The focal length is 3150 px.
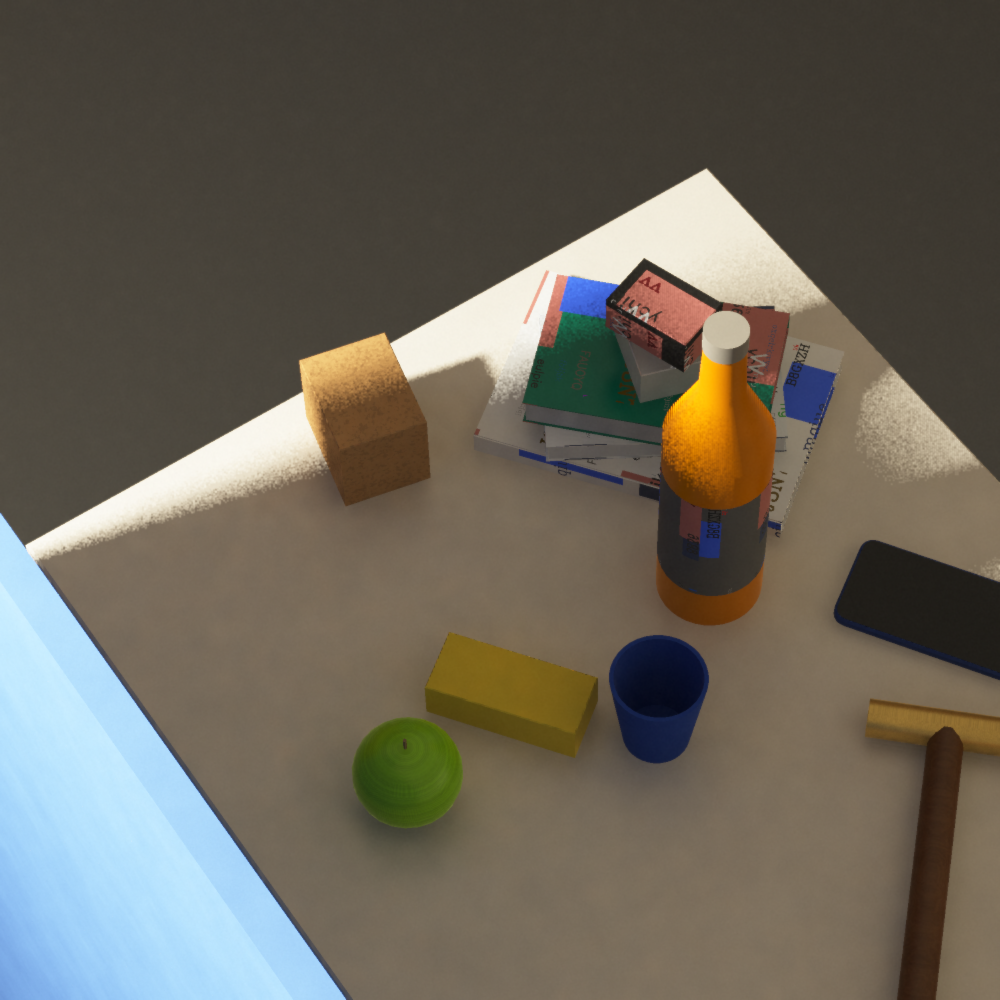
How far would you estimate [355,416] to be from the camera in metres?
2.248

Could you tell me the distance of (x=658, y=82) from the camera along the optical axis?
3.386 m

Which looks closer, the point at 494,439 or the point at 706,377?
the point at 706,377

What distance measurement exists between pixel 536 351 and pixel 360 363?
12.9 centimetres

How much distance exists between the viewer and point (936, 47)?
3406 millimetres

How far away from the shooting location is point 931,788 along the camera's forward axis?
2.131m

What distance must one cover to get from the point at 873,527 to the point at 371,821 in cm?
42.8

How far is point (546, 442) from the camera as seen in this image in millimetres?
2276

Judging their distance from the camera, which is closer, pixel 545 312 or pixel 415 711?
pixel 415 711

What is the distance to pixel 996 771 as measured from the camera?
216.4cm

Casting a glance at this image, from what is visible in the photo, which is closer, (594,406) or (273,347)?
(594,406)

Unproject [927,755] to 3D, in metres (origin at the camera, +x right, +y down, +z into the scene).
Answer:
(0.292, 0.174, 2.151)

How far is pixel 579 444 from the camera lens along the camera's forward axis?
2.274m

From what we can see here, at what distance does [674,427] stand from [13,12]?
159.8 centimetres

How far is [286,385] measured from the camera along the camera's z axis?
3.175 m

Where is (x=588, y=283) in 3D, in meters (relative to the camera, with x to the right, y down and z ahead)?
(0.065, -0.160, 2.324)

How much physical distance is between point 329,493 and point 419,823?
11.69 inches
